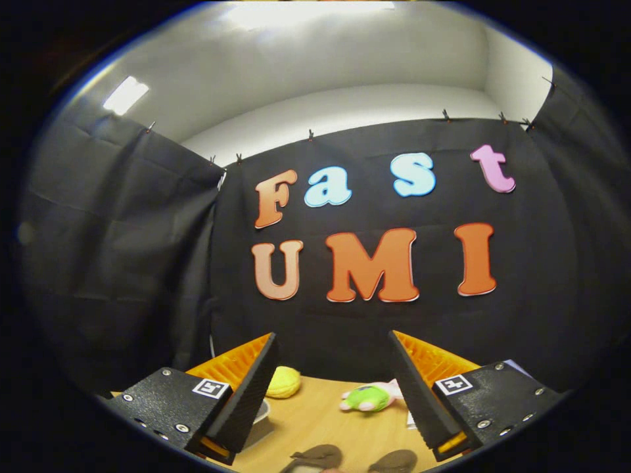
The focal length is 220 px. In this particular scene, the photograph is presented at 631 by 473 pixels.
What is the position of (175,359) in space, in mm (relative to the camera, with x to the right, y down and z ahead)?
(-739, 698, 741)

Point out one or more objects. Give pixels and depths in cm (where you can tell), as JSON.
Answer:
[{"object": "wooden worktop", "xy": [327, 420]}, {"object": "black cloth wall", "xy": [169, 263], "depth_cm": 94.4}]

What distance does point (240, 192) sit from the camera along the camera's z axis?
4.166ft

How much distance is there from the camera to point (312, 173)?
3.533 feet

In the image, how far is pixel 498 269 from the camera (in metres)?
0.579

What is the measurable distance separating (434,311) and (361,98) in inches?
80.53

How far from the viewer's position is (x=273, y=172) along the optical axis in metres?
1.211

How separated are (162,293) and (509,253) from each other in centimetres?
156.3

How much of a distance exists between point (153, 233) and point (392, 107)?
1995mm

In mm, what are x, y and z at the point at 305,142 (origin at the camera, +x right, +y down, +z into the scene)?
(-67, -651, 1185)

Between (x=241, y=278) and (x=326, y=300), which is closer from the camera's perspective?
(x=326, y=300)

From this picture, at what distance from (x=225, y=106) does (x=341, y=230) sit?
7.739 ft

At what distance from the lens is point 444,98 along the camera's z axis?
132.7 cm

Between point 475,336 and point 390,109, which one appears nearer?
point 475,336

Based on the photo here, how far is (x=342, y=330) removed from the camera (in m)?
0.775

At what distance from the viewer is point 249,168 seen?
1333 millimetres

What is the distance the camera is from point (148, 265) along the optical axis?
0.819 m

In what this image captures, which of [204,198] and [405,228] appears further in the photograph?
[204,198]
